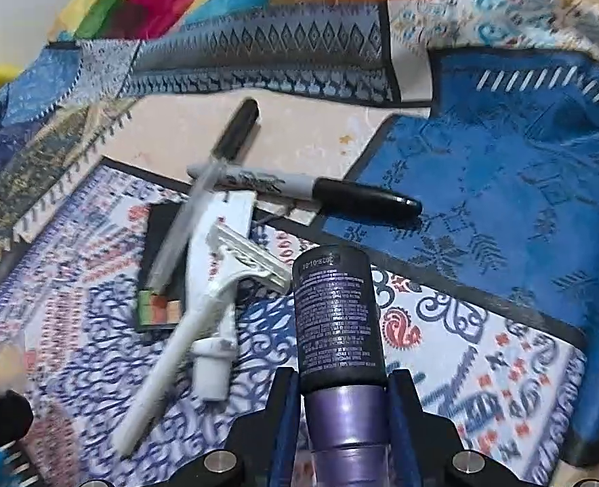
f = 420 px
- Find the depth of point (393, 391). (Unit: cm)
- about 10.3 cm
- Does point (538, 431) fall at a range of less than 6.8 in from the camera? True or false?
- true
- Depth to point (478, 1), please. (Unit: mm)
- about 234 mm
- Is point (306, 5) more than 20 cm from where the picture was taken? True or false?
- true
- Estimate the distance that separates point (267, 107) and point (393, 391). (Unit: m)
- about 0.203 m
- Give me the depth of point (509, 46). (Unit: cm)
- about 22.8 cm
